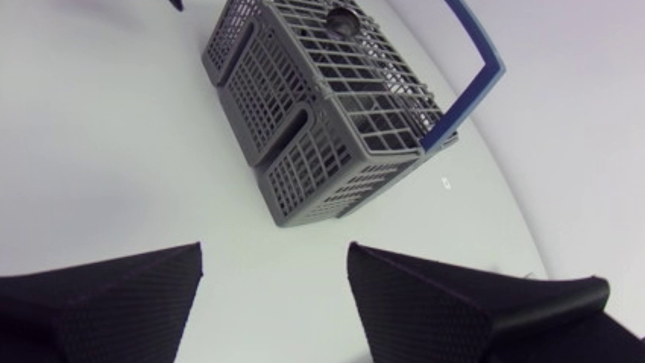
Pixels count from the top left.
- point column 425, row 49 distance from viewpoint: 81.3 cm
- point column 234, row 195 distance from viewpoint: 28.4 cm
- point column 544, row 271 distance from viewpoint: 58.5 cm
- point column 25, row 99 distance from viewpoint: 20.2 cm
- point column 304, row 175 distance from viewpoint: 26.2 cm
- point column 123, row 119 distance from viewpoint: 25.5 cm
